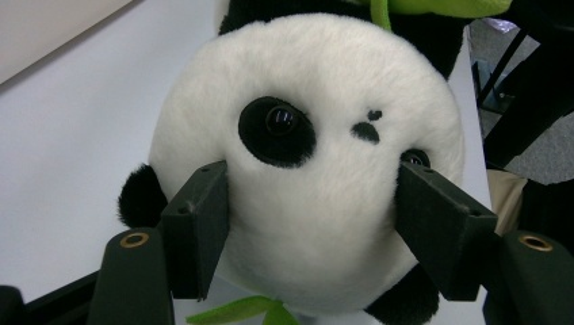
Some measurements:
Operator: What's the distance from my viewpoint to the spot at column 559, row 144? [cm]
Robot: It's roughly 120.3 cm from the lens.
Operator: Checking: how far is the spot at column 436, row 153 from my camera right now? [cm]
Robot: It's 9.8 cm away.
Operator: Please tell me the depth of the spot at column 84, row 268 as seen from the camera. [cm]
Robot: About 15.5 cm.
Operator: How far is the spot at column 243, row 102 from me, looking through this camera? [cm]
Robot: Roughly 9.7 cm.
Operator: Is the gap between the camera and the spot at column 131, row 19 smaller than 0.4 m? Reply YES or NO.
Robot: YES
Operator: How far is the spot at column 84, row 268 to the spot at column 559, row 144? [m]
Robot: 1.623 m
